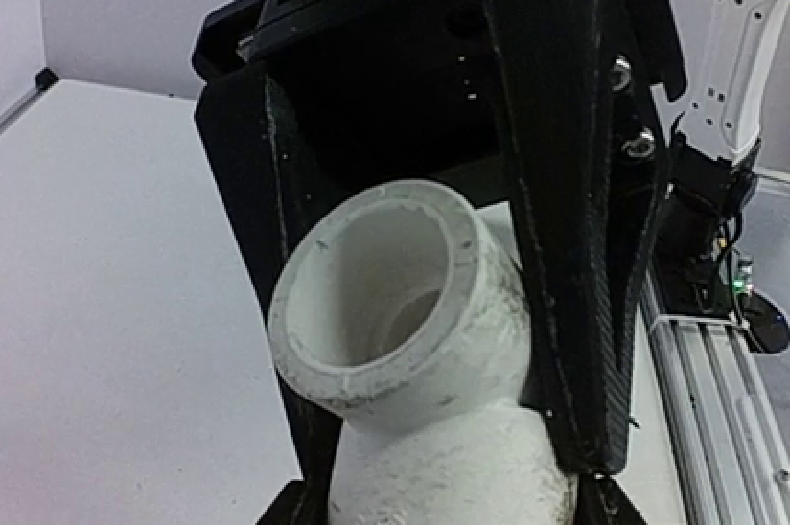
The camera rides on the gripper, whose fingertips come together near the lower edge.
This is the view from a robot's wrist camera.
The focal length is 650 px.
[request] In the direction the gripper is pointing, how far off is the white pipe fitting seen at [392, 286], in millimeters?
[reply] 18 mm.
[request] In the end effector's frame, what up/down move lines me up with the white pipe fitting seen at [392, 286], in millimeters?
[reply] Up by 30 mm.
